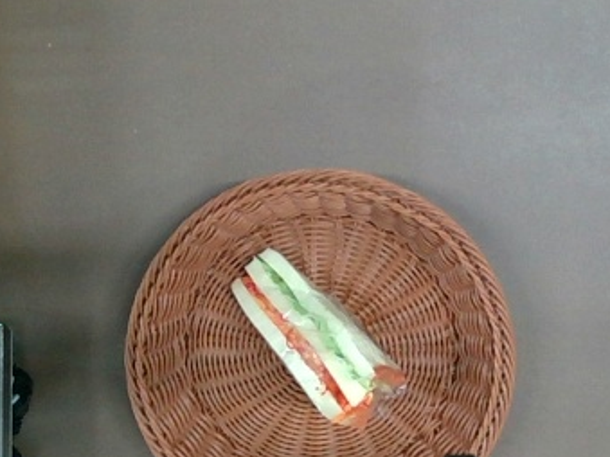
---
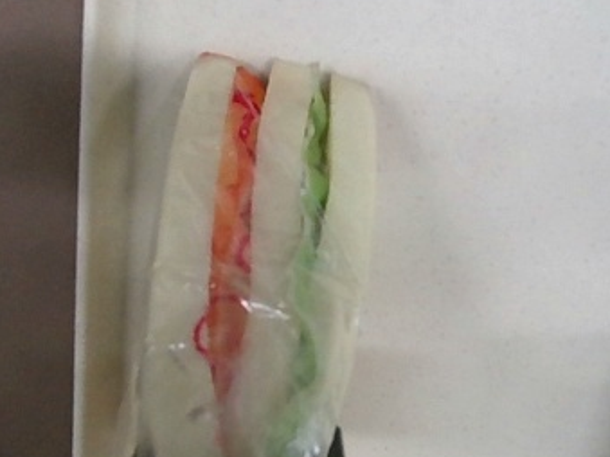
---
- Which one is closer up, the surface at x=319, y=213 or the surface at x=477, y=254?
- the surface at x=319, y=213
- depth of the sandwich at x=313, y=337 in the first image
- 47.7 centimetres
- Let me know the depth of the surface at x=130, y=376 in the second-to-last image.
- 53.0 centimetres
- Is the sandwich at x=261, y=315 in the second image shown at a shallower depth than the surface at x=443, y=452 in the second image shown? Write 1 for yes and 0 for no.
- 1
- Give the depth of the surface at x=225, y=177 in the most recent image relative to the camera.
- 14.9 centimetres
